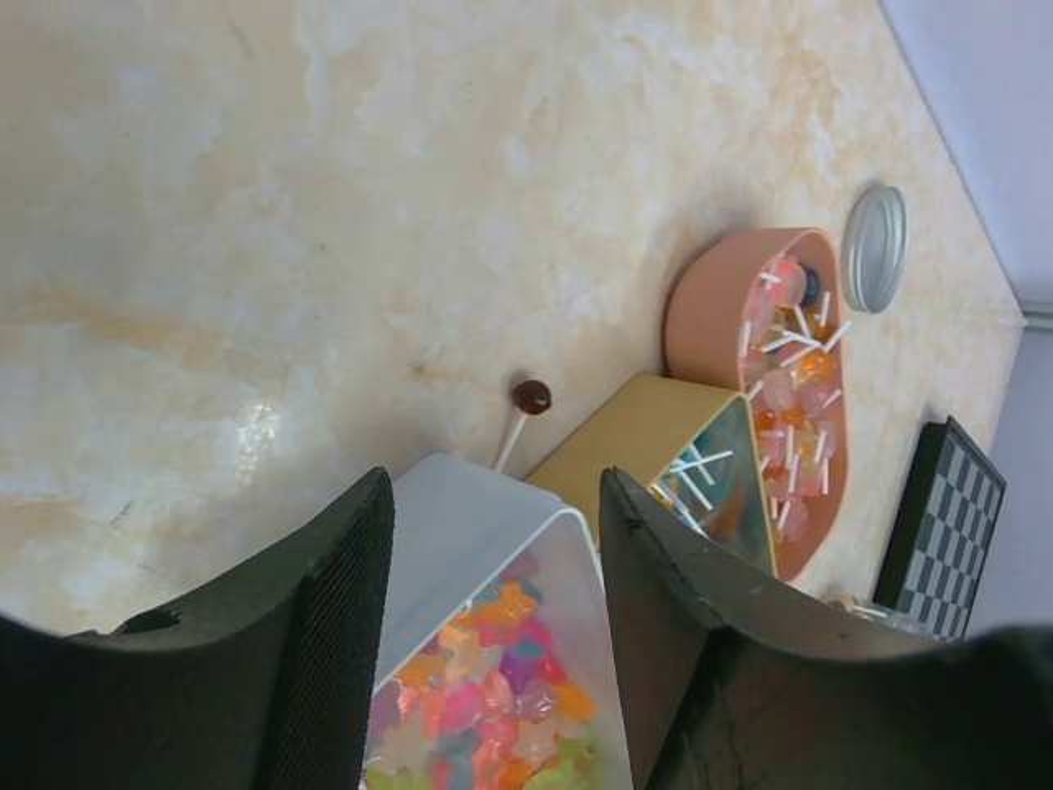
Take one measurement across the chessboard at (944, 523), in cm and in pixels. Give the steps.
True size ≈ 18.3 cm
Edges: (917, 620), (969, 440)
Apparent size = √((969 − 917)² + (620 − 440)²) = 187 px
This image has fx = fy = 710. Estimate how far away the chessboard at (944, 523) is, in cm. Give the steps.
Depth = focal length × true size ÷ apparent size = 710 × 18.3 ÷ 187 = 69.5 cm
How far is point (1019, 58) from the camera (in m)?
0.48
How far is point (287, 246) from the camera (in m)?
0.20
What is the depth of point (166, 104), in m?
0.18
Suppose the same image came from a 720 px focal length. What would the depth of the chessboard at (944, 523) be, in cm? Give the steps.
Depth = focal length × true size ÷ apparent size = 720 × 18.3 ÷ 187 = 70.5 cm
